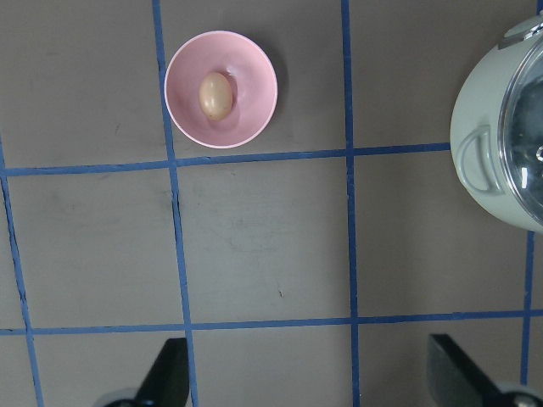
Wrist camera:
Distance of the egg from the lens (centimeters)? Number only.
49.3

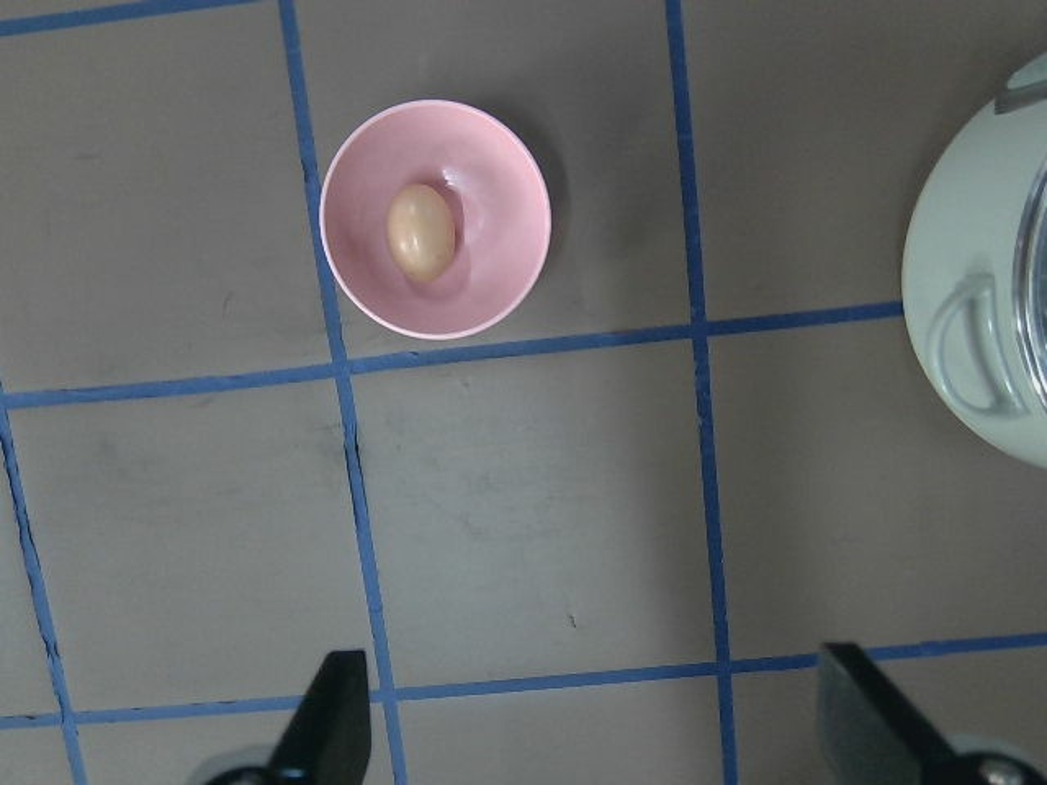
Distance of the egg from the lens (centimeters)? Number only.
46.6

